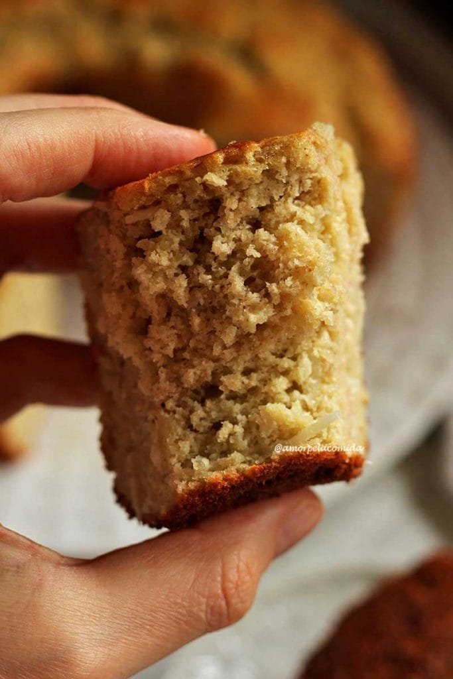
**Give me the width of the slice of cake at (x=229, y=325), please.**
2 inches

